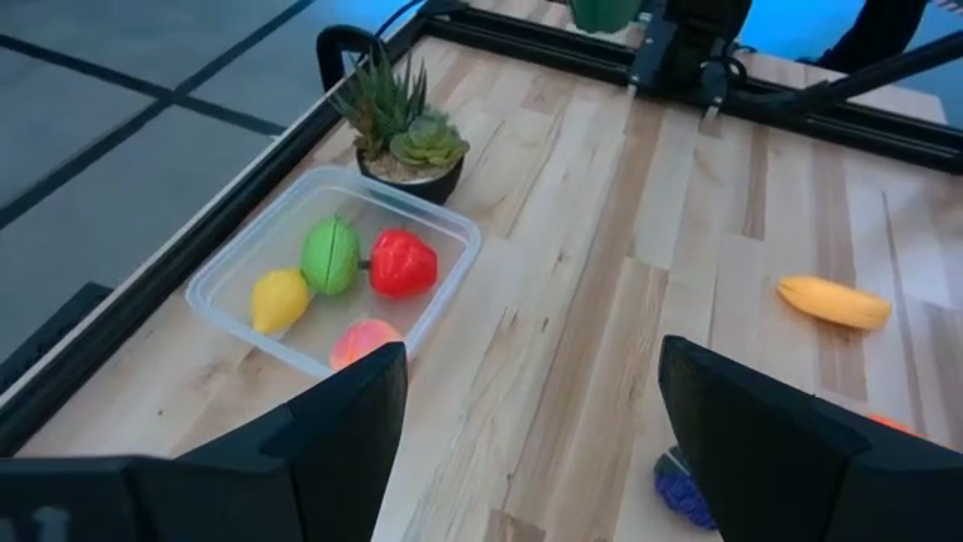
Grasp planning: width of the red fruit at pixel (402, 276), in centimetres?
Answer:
5.3cm
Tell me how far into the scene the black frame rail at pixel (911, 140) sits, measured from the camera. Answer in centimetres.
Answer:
60.4cm
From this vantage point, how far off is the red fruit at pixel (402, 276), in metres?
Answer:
0.390m
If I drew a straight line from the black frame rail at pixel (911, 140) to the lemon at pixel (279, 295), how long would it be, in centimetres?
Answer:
75.2cm
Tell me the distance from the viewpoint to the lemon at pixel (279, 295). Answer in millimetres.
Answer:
379mm
